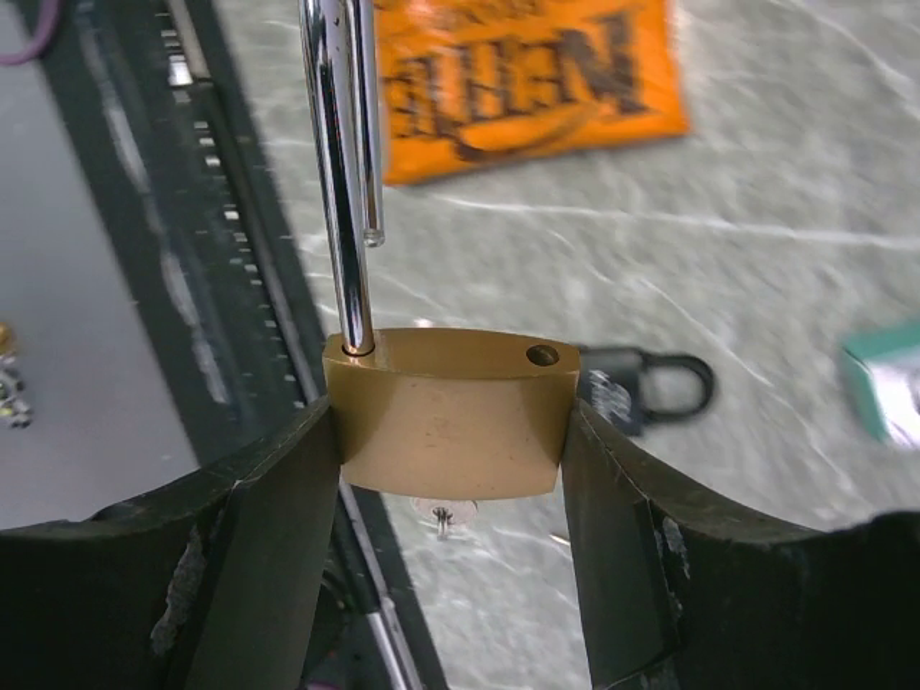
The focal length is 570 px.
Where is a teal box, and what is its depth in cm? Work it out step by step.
Position in the image: (880, 358)
Edges: (881, 331), (881, 439)
Apparent span = 439 - 331 = 108 px
True span: about 5.5 cm
Depth = focal length * true span / apparent span = 570 * 5.5 / 108 = 29.0 cm
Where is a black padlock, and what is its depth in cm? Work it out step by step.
Position in the image: (614, 373)
Edges: (646, 352), (646, 424)
Apparent span = 424 - 352 = 72 px
True span: about 4.2 cm
Depth = focal length * true span / apparent span = 570 * 4.2 / 72 = 33.2 cm
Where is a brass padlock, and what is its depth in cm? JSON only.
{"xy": [449, 413], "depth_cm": 12.5}
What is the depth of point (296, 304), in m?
0.40
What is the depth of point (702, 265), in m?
0.31
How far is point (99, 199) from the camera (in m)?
0.42
